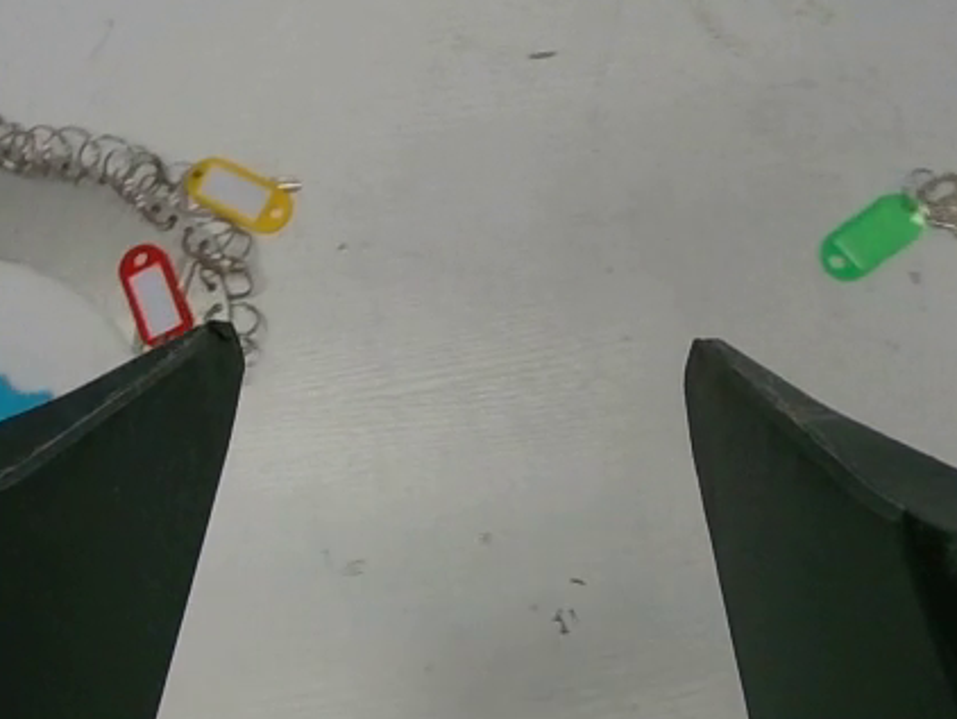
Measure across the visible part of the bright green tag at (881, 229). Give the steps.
Actual size ~ 4.9 cm
Edges: (825, 270), (917, 204)
Size in the image = sqrt((917 - 825)**2 + (270 - 204)**2) = 113 px
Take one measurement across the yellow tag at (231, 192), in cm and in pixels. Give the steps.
Actual size ~ 5.0 cm
Edges: (186, 176), (290, 215)
Size in the image = sqrt((290 - 186)**2 + (215 - 176)**2) = 111 px
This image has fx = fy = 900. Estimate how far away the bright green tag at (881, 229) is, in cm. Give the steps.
Distance from the camera = focal length * actual size / size in the image = 900 * 4.9 / 113 = 39.0 cm
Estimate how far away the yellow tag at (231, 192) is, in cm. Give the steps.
Distance from the camera = focal length * actual size / size in the image = 900 * 5.0 / 111 = 40.5 cm
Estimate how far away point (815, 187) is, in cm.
38.1
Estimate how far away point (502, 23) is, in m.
0.406
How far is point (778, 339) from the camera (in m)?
0.364
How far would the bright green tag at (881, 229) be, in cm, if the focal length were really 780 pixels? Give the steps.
Distance from the camera = focal length * actual size / size in the image = 780 * 4.9 / 113 = 33.8 cm
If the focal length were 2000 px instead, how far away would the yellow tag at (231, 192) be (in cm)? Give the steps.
Distance from the camera = focal length * actual size / size in the image = 2000 * 5.0 / 111 = 90.1 cm
